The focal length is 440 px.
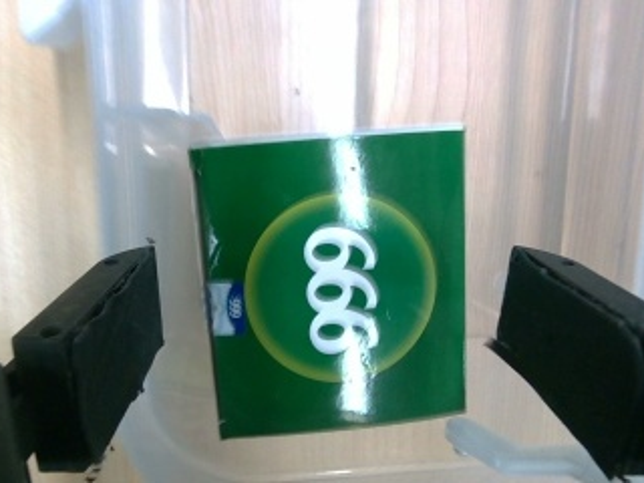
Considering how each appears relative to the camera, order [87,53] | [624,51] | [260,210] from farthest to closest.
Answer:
[624,51] > [87,53] > [260,210]

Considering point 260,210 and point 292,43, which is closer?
point 260,210

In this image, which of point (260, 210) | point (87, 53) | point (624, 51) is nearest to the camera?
point (260, 210)

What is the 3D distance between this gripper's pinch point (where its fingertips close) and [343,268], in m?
0.011

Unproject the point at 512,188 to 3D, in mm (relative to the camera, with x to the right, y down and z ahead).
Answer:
(89, -25, 213)

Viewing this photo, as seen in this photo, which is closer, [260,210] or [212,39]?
[260,210]

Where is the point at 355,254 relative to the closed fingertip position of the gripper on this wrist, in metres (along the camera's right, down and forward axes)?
(0.008, -0.003, 0.010)

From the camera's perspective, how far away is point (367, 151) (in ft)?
0.395

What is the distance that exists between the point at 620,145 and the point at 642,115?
1.7 centimetres

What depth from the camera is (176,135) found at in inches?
7.31

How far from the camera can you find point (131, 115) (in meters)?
0.181

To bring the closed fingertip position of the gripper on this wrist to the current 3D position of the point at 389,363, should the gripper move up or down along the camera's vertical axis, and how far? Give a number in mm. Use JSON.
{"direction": "down", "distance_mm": 29}

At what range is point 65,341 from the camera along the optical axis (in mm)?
60

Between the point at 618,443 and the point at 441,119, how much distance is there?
15.8cm

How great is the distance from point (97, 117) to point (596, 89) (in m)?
0.227

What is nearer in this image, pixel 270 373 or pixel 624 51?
pixel 270 373

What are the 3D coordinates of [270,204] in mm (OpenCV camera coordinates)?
(-14, -10, 118)

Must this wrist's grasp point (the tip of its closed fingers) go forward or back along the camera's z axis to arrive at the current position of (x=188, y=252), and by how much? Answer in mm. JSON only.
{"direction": "forward", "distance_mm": 80}

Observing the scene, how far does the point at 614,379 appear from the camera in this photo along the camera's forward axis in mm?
71

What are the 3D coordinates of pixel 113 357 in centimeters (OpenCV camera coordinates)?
(-3.6, 2.0, 7.2)

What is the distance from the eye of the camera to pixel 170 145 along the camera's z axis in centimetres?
18.6

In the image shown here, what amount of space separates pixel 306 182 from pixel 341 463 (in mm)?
164

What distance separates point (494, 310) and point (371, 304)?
0.119m

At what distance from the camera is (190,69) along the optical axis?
0.183 meters

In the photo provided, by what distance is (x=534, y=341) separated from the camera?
9.0 cm

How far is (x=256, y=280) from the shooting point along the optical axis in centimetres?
12.0

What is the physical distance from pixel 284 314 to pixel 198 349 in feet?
0.313
